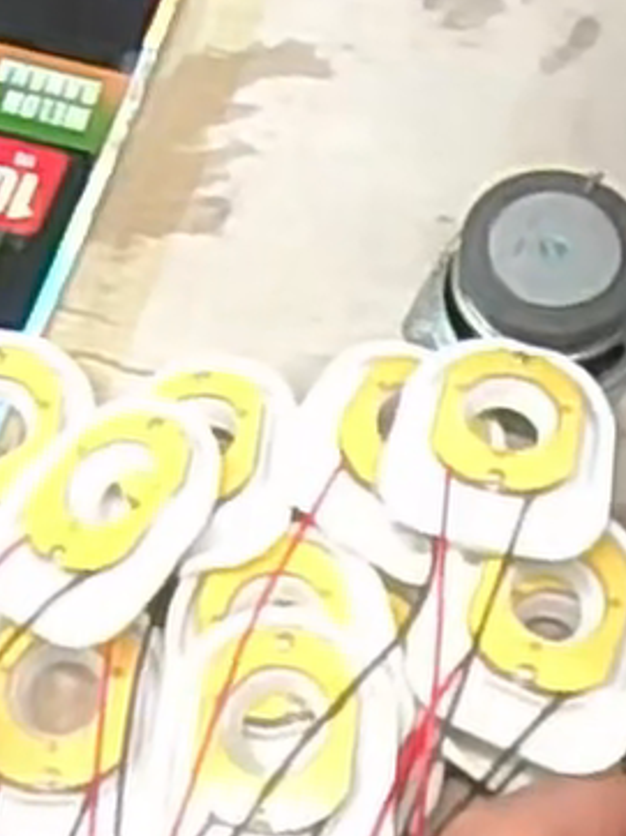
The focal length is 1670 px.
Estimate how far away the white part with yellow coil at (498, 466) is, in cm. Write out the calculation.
Opposite edges: (382, 451), (614, 450)
Physical size ≈ 5.1 cm
Size in the image = √((614 - 382)² + (451 - 450)²) = 232 px
Depth = focal length · physical size / size in the image = 1670 · 5.1 / 232 = 36.7 cm
